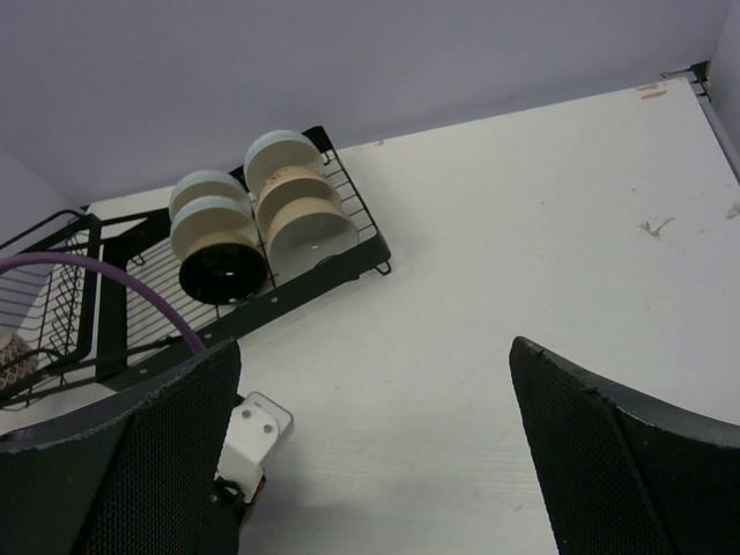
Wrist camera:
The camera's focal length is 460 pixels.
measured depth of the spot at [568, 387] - 104 millimeters
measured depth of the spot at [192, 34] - 646 millimeters
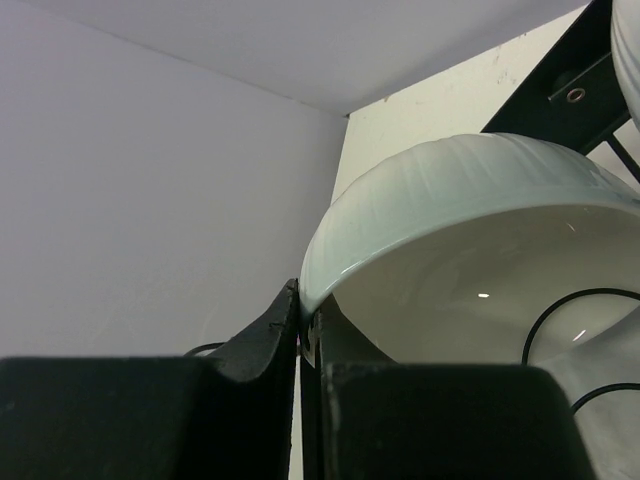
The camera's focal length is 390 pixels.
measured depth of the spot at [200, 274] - 507 millimeters
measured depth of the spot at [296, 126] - 534 millimeters
